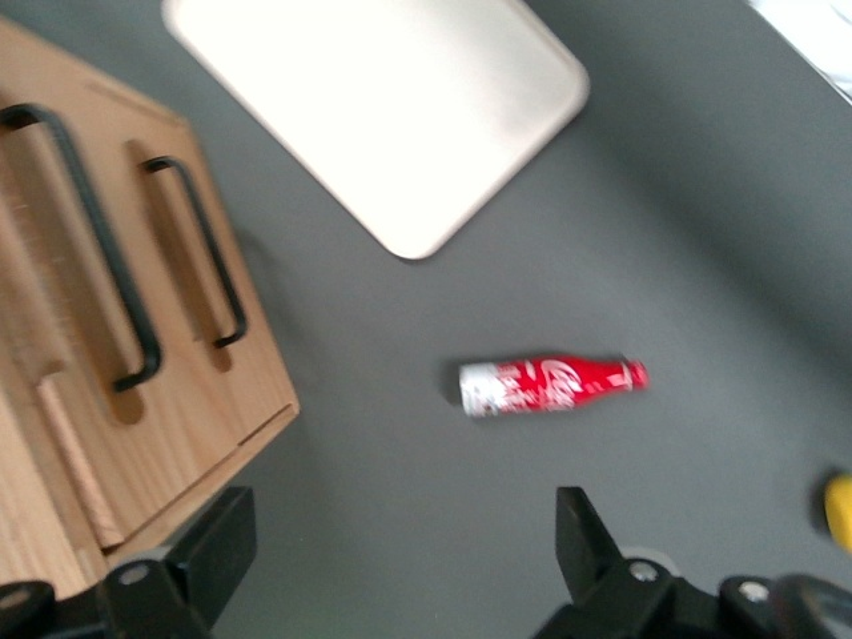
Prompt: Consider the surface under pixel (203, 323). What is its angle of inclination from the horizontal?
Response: 89 deg

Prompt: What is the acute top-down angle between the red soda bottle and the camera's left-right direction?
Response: 6 deg

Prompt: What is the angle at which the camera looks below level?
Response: 82 deg

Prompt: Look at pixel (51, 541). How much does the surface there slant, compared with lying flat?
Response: 2 deg

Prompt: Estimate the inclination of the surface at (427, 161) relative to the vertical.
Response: 90 deg

